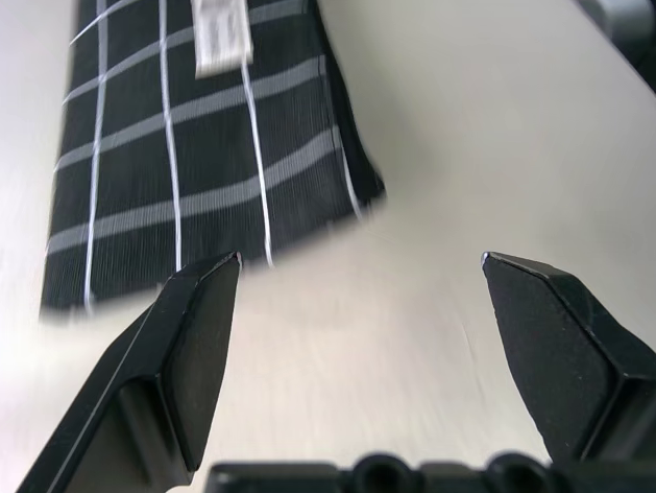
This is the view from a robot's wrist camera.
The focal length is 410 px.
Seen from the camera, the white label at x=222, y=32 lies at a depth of 172 mm.
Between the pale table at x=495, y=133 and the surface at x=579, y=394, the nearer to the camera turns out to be the surface at x=579, y=394.
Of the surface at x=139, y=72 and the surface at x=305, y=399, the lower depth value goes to the surface at x=305, y=399.
